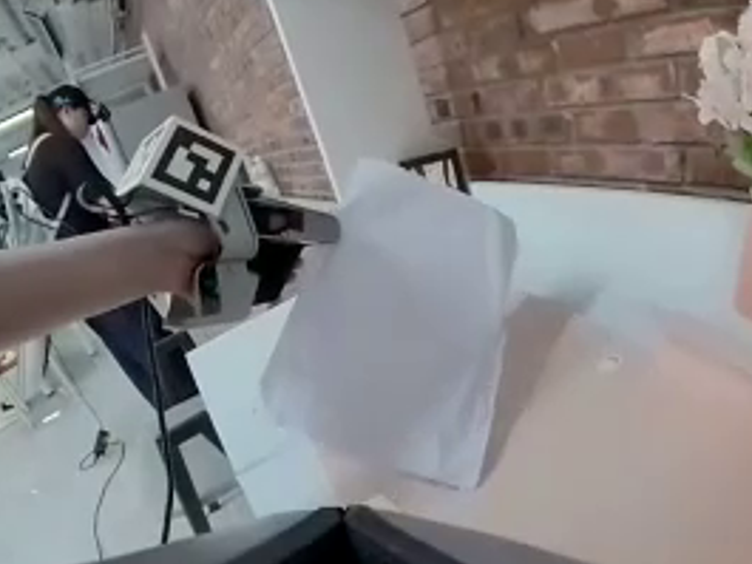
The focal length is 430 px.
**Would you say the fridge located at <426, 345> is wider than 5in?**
not in view

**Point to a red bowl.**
no red bowl in view

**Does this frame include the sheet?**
yes

